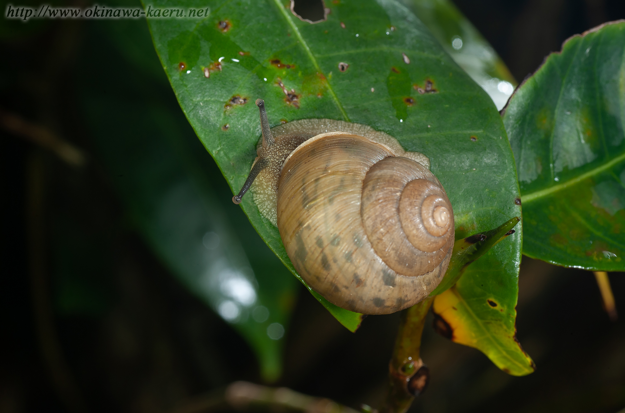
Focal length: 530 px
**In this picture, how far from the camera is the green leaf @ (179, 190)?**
approx. 10.3 cm

